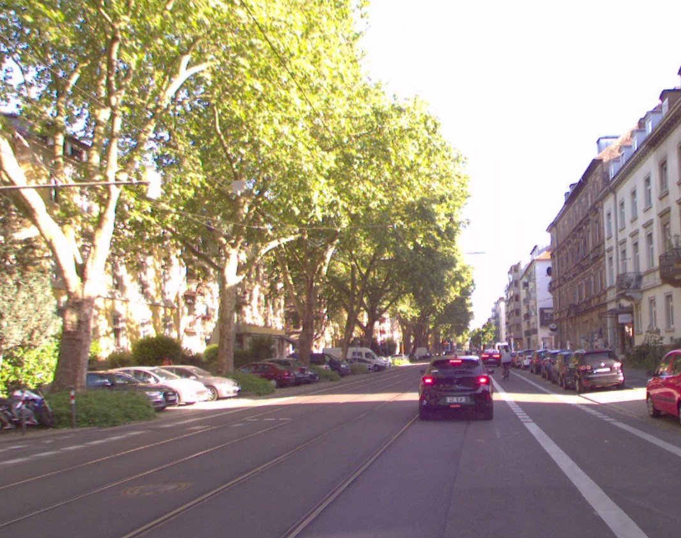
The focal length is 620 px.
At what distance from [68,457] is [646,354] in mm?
29593

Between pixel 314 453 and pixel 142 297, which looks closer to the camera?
pixel 314 453

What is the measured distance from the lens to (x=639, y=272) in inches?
1347

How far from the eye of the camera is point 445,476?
7037 millimetres

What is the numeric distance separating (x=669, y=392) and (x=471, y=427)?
4.03 meters

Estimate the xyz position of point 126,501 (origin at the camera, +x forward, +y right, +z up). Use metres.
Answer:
(6.96, -2.25, -2.50)

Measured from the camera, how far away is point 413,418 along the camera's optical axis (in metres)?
13.8

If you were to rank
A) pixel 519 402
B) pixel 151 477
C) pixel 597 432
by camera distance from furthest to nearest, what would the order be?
pixel 519 402 > pixel 597 432 > pixel 151 477

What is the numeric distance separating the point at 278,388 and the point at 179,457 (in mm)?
23209

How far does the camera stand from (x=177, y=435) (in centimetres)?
1326

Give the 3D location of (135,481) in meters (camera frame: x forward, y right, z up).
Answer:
(8.29, -2.56, -2.72)

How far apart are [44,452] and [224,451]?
3778mm

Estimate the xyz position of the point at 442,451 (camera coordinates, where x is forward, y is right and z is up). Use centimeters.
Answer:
(894, 156, -272)

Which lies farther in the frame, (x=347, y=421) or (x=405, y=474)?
(x=347, y=421)

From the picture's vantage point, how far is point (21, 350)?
28.1 meters

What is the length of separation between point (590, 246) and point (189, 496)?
4824cm

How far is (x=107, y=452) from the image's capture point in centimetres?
1134

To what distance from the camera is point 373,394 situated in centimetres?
2310

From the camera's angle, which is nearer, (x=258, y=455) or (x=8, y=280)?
(x=258, y=455)

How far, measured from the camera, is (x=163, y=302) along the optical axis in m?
47.3

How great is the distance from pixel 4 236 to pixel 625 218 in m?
32.8

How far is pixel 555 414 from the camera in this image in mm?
13944

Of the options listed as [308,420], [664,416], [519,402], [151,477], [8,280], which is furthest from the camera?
[8,280]
